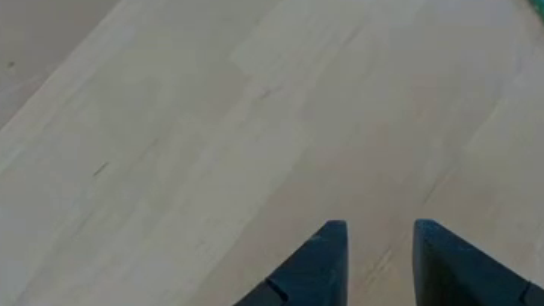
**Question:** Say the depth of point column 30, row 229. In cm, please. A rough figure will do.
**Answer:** Somewhere near 18 centimetres.

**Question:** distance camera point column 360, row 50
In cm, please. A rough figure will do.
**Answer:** It's roughly 19 centimetres from the lens.

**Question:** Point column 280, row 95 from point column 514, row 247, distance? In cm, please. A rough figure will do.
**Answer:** Approximately 11 centimetres.

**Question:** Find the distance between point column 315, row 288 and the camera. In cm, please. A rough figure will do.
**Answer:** The depth is 7 centimetres.

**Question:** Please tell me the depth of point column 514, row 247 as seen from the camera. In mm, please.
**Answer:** Somewhere near 178 millimetres.

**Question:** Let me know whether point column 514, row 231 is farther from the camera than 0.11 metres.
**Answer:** yes

